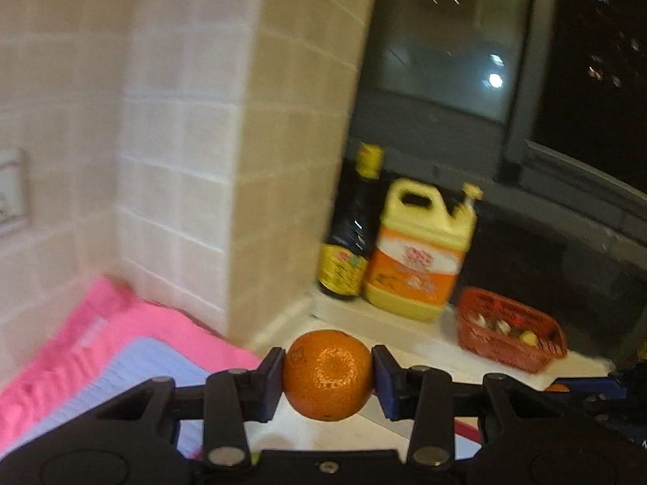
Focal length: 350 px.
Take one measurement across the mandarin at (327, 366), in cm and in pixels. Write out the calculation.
True size ~ 3.8 cm
Opposite edges: (327, 329), (327, 422)
Size in pixels = 422 - 329 = 93 px
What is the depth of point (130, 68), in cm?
31.8
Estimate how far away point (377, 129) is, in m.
0.550
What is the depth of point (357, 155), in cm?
54.2
